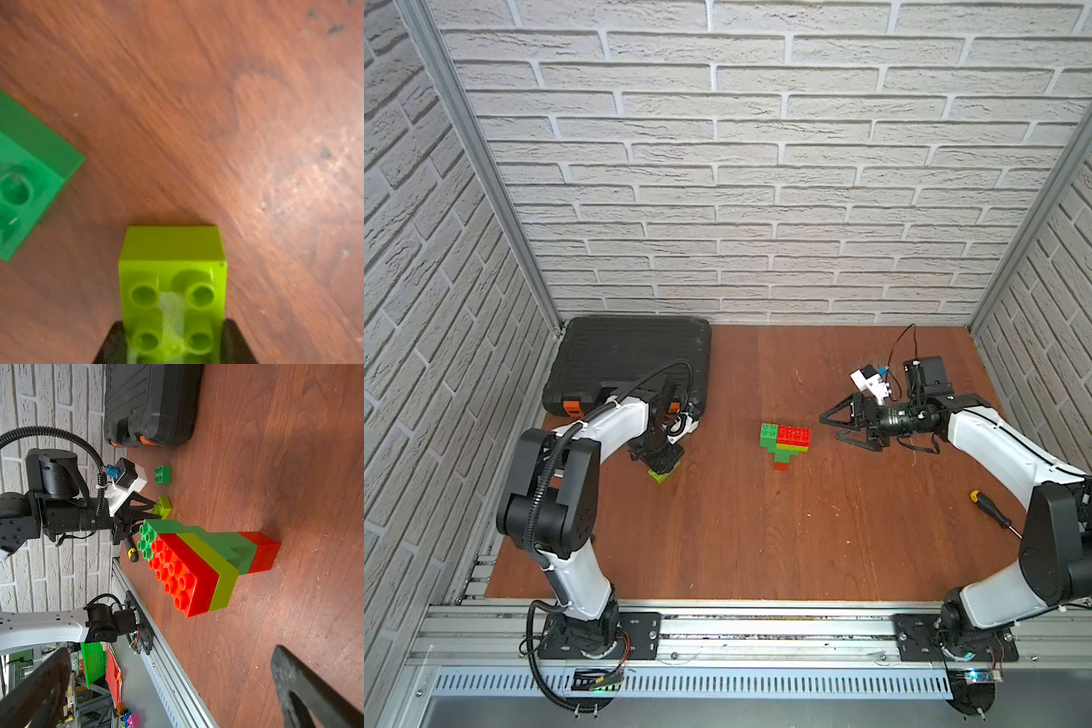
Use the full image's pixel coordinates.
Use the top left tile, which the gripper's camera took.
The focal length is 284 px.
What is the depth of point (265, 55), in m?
0.08
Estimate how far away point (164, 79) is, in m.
0.09
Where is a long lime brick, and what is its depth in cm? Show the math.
Pixel: (170, 256)
Edges: (123, 319), (223, 319)
Apparent span = 223 - 123 = 100 px
Actual span ≈ 3.0 cm
Distance = focal length × actual span / apparent span = 284 × 3.0 / 100 = 8.5 cm
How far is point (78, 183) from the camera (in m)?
0.10
